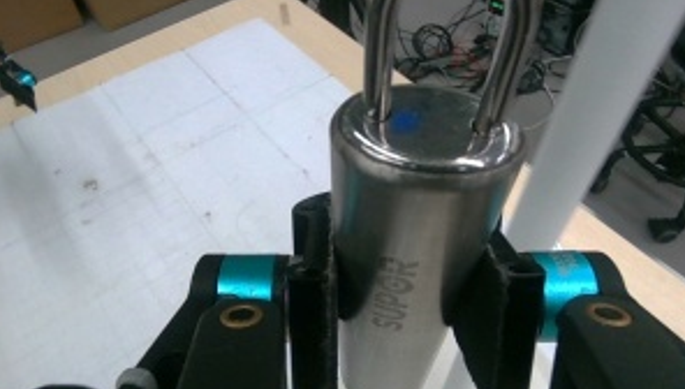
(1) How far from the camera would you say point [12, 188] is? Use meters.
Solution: Roughly 0.59 meters from the viewpoint.
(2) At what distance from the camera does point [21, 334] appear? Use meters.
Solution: Its depth is about 0.47 meters.
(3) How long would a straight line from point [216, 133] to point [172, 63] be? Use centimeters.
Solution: Around 17 centimeters.
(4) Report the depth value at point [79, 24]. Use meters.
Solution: It's 1.97 meters away.
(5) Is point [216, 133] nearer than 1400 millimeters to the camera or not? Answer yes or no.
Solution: yes
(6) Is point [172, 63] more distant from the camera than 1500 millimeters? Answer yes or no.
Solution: no
